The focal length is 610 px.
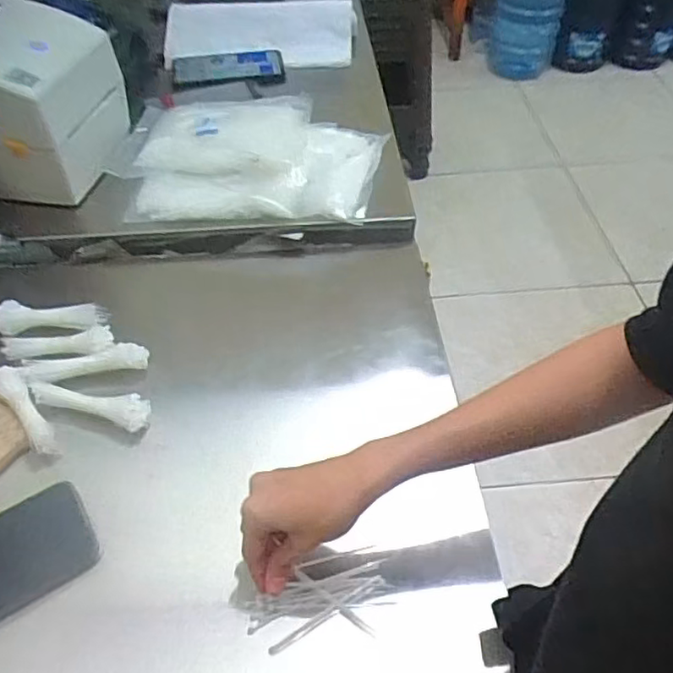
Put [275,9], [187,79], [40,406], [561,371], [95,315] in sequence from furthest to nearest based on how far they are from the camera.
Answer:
1. [275,9]
2. [187,79]
3. [95,315]
4. [40,406]
5. [561,371]

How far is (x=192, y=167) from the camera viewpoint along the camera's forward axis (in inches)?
30.13

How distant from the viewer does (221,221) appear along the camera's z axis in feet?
2.411

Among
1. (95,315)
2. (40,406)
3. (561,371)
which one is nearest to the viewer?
(561,371)

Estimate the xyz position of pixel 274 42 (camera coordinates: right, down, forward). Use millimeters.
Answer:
(-111, -524, 1085)

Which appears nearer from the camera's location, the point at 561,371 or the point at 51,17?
the point at 561,371

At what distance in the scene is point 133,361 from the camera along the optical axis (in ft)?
1.973

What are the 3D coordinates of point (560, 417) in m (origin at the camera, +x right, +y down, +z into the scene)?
(0.141, 0.051, 0.382)

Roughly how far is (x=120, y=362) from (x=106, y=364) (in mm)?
14

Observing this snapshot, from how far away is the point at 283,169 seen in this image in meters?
0.732

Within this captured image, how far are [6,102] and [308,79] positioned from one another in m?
0.555

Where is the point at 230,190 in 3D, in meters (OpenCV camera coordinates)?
(-0.127, -0.174, 0.725)

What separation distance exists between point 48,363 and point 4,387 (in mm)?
45

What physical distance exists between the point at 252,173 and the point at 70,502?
1.373 feet

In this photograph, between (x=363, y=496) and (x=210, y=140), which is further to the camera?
(x=210, y=140)

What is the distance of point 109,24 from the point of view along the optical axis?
3.127 feet

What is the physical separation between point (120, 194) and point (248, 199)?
182mm

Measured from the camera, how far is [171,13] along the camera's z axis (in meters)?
1.122

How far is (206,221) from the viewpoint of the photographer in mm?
736

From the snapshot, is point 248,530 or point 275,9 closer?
point 248,530

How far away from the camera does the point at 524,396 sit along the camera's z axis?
0.390 m

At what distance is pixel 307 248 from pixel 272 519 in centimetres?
40.8

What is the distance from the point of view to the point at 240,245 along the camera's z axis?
2.439 feet
